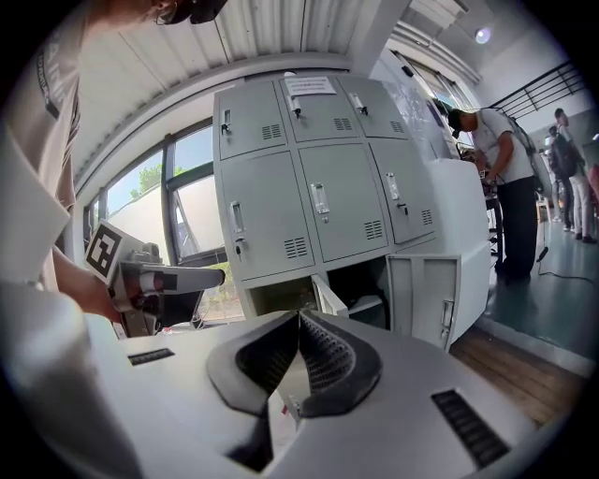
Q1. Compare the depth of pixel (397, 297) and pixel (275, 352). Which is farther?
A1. Pixel (397, 297).

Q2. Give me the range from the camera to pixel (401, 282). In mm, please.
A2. 454 mm.

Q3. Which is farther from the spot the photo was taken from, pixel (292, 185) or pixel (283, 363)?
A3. Pixel (292, 185).

